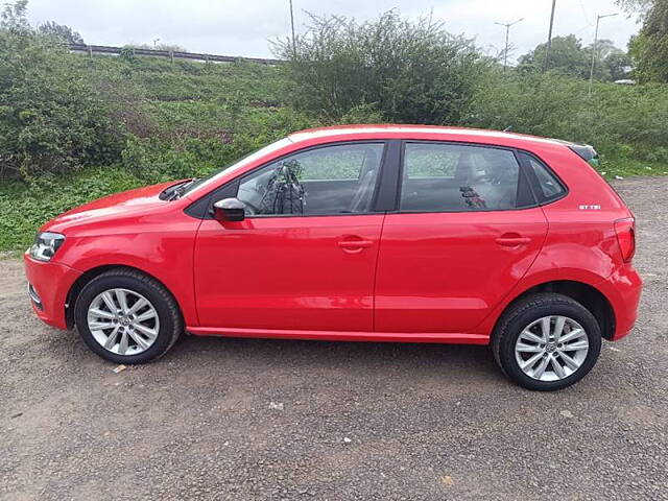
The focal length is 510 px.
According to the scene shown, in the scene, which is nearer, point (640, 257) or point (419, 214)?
point (419, 214)

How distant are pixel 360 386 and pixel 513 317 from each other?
110 centimetres

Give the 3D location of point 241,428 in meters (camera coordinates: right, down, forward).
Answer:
(-0.54, 1.04, 2.95)

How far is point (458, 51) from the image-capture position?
1177 cm

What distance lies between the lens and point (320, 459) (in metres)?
2.71

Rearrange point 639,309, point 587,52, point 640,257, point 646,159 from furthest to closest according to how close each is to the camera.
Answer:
1. point 587,52
2. point 646,159
3. point 640,257
4. point 639,309

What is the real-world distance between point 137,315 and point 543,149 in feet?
9.79

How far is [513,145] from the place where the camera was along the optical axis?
338cm

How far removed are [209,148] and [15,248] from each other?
488cm

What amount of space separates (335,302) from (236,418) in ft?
3.12

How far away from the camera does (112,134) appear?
9711mm

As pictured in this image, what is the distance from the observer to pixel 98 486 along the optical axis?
8.21 feet

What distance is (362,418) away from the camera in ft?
10.1

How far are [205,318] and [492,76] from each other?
11.4 meters

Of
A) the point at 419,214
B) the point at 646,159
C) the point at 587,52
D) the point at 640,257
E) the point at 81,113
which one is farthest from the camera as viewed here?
the point at 587,52

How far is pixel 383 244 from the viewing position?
10.6 ft

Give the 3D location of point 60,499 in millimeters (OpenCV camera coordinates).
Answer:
(-1311, 1192, 2424)

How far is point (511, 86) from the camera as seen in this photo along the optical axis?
12.7m

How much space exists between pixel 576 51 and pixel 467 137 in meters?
65.7

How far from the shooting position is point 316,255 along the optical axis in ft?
10.8

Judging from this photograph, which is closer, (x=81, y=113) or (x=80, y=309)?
(x=80, y=309)

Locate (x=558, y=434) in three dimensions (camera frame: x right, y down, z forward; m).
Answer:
(1.31, 1.07, 2.95)

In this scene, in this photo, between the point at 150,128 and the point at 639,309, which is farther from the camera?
the point at 150,128
